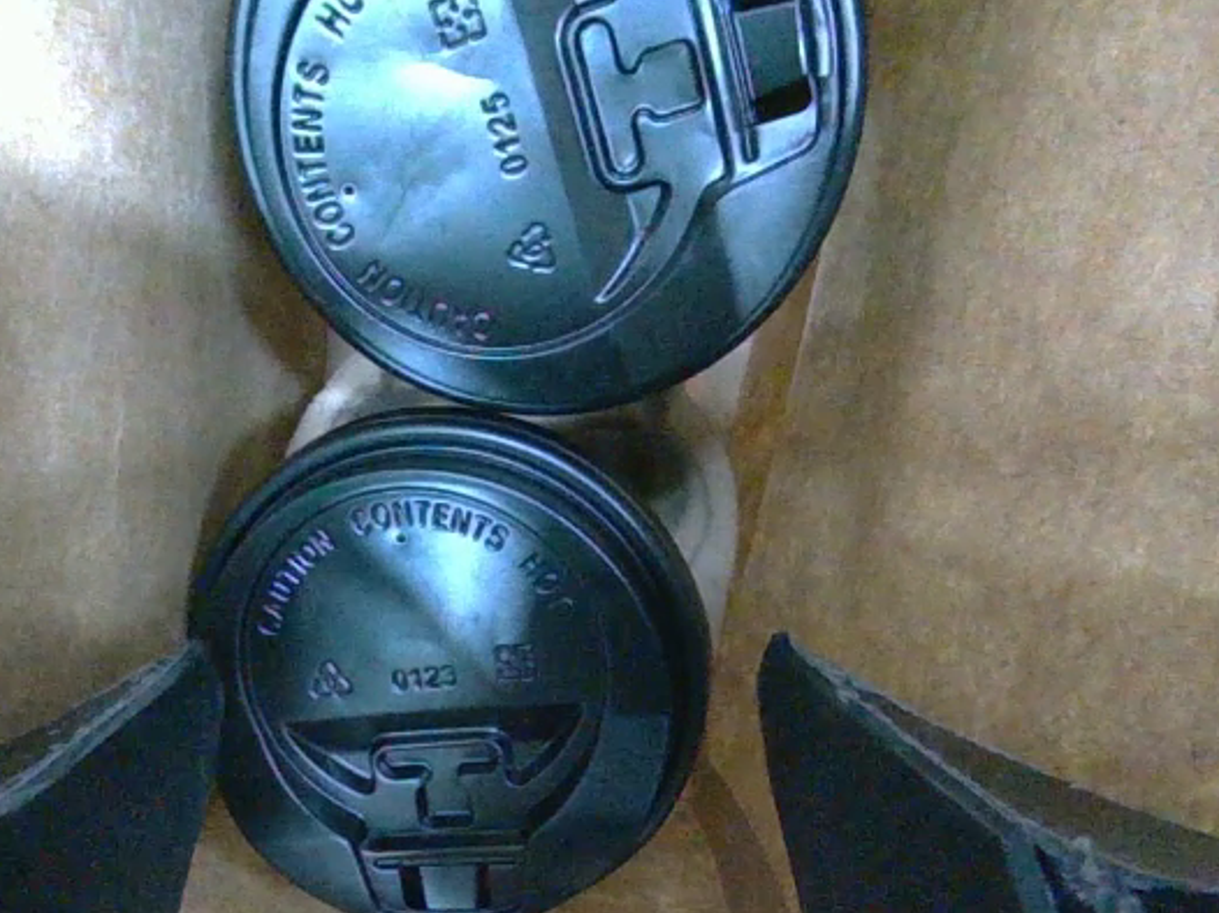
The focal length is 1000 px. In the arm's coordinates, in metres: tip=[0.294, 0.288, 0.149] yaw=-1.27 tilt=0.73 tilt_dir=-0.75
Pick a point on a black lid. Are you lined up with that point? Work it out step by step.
Black lid: at (513, 568)
Spot straight below the gripper: (487, 667)
Gap right in the picture: about 0.005 m
Gap up in the picture: about 0.015 m
Picture right, in the arm's axes = (cos(yaw), sin(yaw)) = (cos(-1.27), sin(-1.27)) = (0.296, -0.955)
Picture up, in the arm's axes = (-sin(yaw), cos(yaw)) = (0.955, 0.296)
Move = gap right * picture right + gap up * picture up = 0.005 * (0.296, -0.955) + 0.015 * (0.955, 0.296) = (0.016, 0.000) m
Target = tip + move = (0.294, 0.288) + (0.016, 0.000) = (0.310, 0.288) m
Length of the move = sqrt(0.016^2 + 0.000^2) = 0.016 m
Lined up (within 0.02 m)? 0.016 < 0.02, so yes
